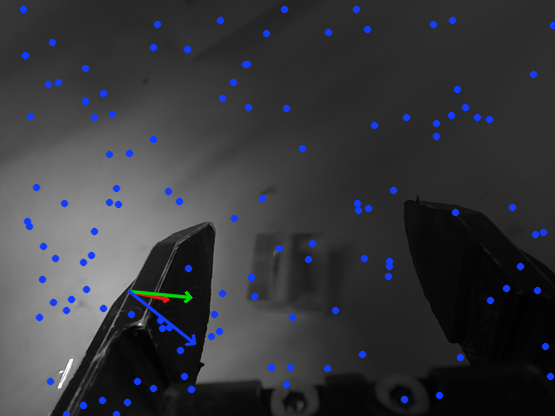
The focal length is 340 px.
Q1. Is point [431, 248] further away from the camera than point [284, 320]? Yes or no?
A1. no

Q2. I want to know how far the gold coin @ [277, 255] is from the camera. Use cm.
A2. 16.1 cm

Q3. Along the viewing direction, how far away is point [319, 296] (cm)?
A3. 14.5 cm

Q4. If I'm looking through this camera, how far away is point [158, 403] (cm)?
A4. 6.5 cm

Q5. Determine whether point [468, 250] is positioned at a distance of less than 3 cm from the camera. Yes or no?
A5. no

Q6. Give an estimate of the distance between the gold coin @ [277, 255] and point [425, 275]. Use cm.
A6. 8.2 cm

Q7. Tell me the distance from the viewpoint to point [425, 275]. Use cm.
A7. 8.7 cm

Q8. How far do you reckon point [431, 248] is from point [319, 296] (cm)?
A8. 7.0 cm

